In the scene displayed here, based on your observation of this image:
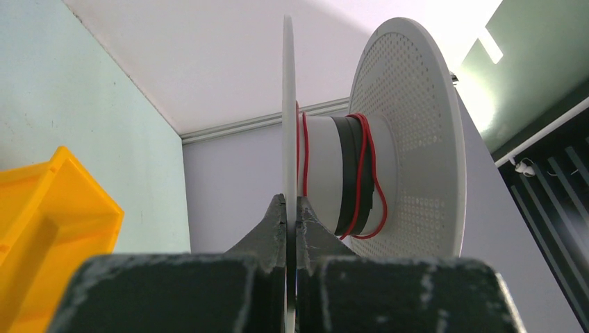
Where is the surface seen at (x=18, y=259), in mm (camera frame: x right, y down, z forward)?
(-290, 97, 309)

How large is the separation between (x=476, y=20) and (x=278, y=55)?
548 mm

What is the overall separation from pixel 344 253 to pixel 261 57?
0.738 m

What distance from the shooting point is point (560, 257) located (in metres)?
2.031

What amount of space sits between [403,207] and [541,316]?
0.887 meters

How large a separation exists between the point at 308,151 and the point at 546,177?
2581 millimetres

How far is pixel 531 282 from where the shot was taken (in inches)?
30.61

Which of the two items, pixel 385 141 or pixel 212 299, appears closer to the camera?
pixel 212 299

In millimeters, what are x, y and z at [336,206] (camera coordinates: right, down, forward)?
(23, 23, 174)

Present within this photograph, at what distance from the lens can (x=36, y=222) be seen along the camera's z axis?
1.114 ft

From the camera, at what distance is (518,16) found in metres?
1.085

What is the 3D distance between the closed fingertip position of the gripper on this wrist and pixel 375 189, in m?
0.053

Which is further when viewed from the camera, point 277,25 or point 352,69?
point 352,69

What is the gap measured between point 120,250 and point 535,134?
2.244m

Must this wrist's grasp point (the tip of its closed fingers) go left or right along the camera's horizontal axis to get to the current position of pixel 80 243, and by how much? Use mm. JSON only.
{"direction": "left", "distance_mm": 252}

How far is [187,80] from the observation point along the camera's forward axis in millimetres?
758

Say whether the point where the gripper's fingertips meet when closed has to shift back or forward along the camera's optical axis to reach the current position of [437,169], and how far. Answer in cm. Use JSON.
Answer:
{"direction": "back", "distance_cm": 2.1}

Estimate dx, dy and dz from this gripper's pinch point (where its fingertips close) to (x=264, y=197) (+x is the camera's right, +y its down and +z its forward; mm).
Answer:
(-97, 75, 765)

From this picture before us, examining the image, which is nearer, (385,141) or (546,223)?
(385,141)

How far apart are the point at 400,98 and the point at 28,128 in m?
0.436

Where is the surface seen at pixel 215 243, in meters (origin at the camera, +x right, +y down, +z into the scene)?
(-0.234, 0.223, 0.862)

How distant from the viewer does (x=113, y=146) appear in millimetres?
546

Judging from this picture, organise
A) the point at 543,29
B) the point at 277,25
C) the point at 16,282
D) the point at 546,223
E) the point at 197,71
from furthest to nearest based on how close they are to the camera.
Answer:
the point at 546,223
the point at 543,29
the point at 197,71
the point at 277,25
the point at 16,282

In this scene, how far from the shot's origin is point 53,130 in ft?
1.327

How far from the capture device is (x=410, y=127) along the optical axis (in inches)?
5.96

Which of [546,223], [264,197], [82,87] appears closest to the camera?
[82,87]

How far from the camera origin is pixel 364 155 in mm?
177
